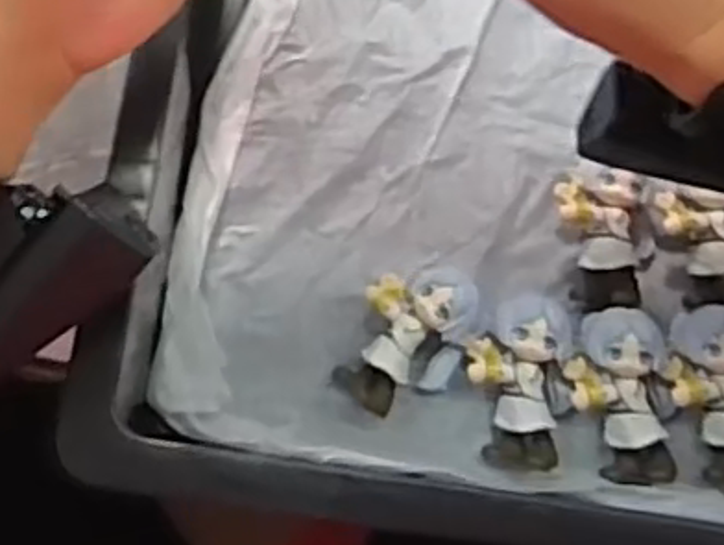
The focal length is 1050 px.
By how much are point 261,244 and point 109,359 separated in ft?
0.35

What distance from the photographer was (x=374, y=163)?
429mm

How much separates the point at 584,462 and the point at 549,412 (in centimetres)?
2.3

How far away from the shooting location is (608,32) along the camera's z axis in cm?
29.5

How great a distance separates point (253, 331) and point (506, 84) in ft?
0.48

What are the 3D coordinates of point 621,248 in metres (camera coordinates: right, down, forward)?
(0.095, -0.010, 0.411)

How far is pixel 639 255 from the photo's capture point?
43.0cm

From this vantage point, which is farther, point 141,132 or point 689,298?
point 689,298

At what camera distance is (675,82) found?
309mm

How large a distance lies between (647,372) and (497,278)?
6.4cm

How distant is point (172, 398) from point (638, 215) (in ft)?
0.63

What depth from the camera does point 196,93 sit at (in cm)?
41.5

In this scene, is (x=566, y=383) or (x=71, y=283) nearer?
(x=71, y=283)

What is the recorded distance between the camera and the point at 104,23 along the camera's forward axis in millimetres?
271

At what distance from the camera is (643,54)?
0.30 meters

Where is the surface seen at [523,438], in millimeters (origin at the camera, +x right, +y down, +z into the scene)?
(58, 60, 407)

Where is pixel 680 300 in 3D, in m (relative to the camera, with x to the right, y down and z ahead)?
(0.120, 0.009, 0.427)

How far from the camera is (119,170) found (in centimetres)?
33.6

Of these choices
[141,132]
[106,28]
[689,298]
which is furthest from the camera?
[689,298]

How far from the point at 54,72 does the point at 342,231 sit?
17.3 centimetres

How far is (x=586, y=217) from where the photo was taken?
411 mm

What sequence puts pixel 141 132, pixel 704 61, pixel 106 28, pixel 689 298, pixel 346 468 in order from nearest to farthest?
pixel 106 28 < pixel 704 61 < pixel 141 132 < pixel 346 468 < pixel 689 298

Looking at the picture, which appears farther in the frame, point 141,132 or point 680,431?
point 680,431
